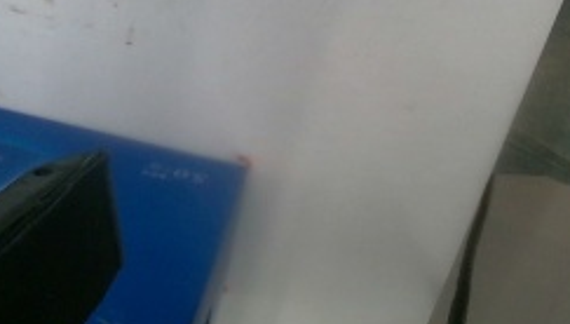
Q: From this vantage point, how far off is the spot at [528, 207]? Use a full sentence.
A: The camera sees the spot at [528, 207] at a depth of 99.1cm.
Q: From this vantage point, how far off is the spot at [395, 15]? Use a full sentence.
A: The camera sees the spot at [395, 15] at a depth of 26.8cm.
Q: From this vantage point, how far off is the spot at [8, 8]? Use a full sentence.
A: The camera sees the spot at [8, 8] at a depth of 28.2cm.
